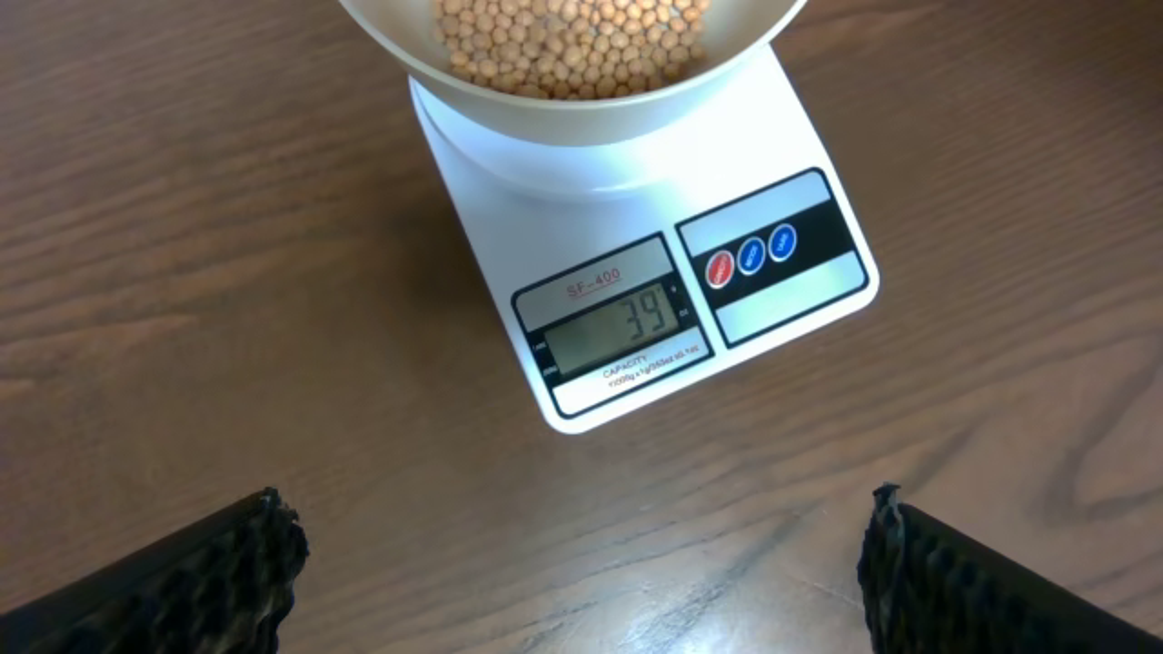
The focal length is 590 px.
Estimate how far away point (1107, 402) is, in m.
0.256
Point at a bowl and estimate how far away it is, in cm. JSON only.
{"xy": [531, 124], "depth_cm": 17.9}
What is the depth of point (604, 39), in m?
0.221
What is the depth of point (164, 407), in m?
0.249
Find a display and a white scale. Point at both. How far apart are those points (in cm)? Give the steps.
Display: at (631, 320), depth ≈ 24.1 cm
White scale: at (673, 253), depth ≈ 24.3 cm
Gap across the image ≈ 3.3 cm
Depth gap = 24.3 - 24.1 = 0.2 cm
Total distance = √(gap across the image² + depth gap²) = √(3.3² + 0.2²) = 3.3 cm
